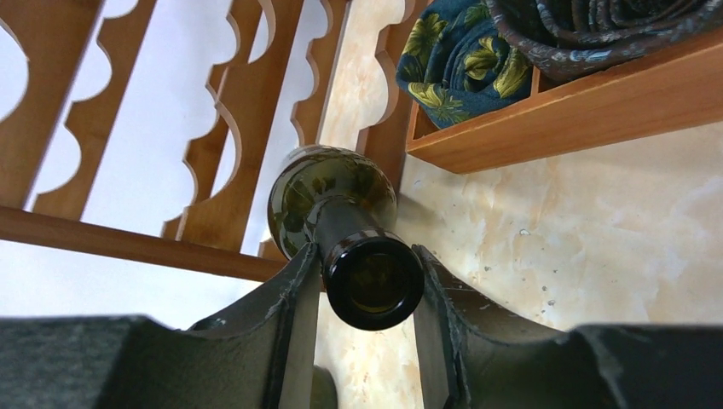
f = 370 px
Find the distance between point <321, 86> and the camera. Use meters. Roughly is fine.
Approx. 0.51 m.
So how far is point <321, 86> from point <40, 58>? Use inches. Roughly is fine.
Approx. 14 in.
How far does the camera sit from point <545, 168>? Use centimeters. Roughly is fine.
Approx. 20 cm.
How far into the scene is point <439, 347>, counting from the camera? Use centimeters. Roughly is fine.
Approx. 8 cm.
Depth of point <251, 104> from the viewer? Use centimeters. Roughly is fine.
Approx. 24 cm.
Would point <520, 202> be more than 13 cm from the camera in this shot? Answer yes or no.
Yes.
